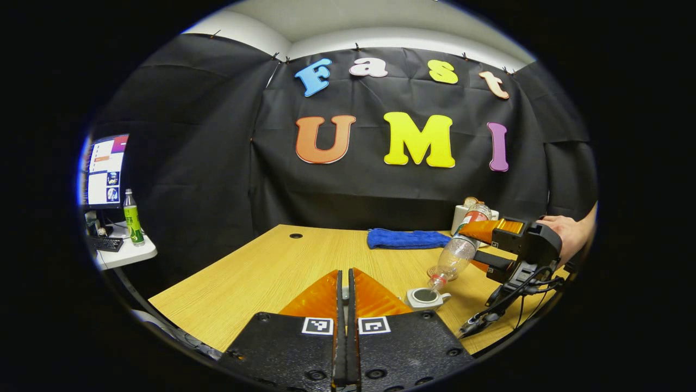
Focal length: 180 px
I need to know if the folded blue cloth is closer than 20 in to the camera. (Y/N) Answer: N
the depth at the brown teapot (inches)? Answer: no brown teapot in view
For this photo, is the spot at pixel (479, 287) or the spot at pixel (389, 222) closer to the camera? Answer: the spot at pixel (479, 287)
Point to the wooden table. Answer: (261, 272)
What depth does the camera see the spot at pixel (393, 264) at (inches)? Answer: approx. 17.7 in
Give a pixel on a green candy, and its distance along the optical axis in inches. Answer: not visible
